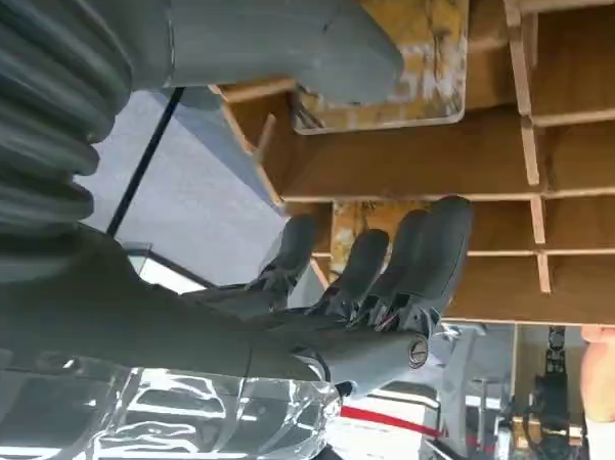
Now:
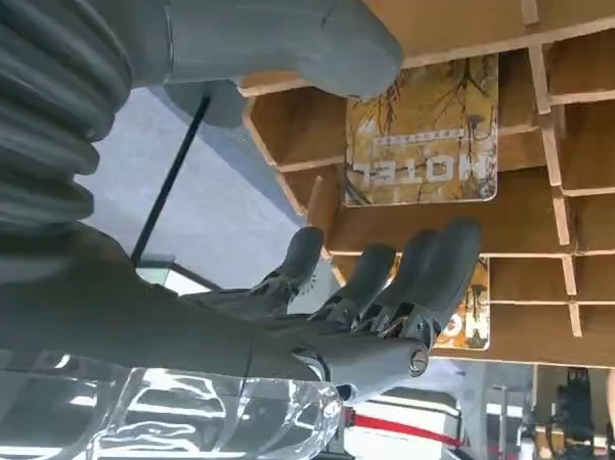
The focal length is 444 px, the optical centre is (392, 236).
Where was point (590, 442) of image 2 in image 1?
[566, 431]
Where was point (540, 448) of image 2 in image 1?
[517, 437]
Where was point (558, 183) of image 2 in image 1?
[527, 110]
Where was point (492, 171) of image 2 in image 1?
[459, 88]
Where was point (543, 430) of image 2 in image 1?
[520, 420]
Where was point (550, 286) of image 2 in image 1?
[516, 232]
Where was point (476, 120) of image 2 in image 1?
[443, 33]
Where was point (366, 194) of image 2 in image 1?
[319, 117]
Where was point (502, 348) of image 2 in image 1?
[467, 305]
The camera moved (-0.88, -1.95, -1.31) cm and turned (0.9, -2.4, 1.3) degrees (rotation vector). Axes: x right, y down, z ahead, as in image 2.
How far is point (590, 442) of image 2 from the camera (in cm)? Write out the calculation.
Same point in image 1: (566, 431)
Lens distortion: small
Without the rotation = (566, 431) rotated by (-0.9, 2.4, -1.3) degrees = (594, 439)
Shift in x = 594 - 590 = 4 px, too small to triangulate
Estimated depth ≈ 171.9 cm
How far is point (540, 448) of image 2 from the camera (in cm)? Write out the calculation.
Same point in image 1: (517, 437)
Lens distortion: small
Without the rotation = (517, 437) rotated by (-0.9, 2.4, -1.3) degrees = (543, 445)
Shift in x = 543 - 540 = 3 px, too small to triangulate
Estimated depth ≈ 178.2 cm
